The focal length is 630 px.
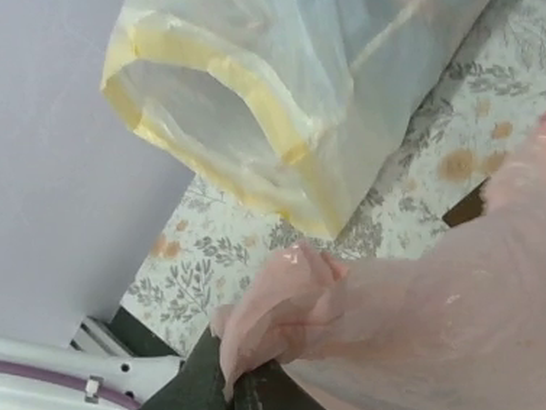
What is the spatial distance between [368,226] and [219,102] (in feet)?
0.822

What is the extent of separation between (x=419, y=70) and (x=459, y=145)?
9.6cm

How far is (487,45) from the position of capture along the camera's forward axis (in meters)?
0.711

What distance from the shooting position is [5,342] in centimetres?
37.2

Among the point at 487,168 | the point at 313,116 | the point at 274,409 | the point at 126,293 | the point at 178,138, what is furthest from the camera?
the point at 126,293

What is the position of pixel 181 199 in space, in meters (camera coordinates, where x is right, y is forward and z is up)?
(-0.134, 0.912, 0.007)

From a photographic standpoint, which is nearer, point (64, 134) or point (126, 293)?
point (64, 134)

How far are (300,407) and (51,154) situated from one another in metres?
0.793

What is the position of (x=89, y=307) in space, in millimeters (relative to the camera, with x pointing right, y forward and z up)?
(-278, 921, -155)

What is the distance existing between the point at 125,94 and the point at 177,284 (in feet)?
0.841

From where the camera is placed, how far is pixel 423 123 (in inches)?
28.10

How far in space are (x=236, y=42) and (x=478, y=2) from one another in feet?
0.804

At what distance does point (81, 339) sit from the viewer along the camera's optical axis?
0.901 meters

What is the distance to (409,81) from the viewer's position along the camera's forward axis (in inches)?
24.79

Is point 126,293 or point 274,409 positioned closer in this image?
point 274,409

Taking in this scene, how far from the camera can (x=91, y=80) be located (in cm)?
82.5

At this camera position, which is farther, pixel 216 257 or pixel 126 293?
pixel 126 293

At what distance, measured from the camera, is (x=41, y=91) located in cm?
78.5

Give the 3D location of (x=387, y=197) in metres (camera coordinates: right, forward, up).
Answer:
(0.124, 0.696, 0.007)

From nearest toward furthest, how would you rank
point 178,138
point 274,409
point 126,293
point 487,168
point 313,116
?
point 274,409 < point 313,116 < point 487,168 < point 178,138 < point 126,293

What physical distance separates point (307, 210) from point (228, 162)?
14.1cm

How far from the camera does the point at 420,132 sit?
712mm

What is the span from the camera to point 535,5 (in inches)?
27.47
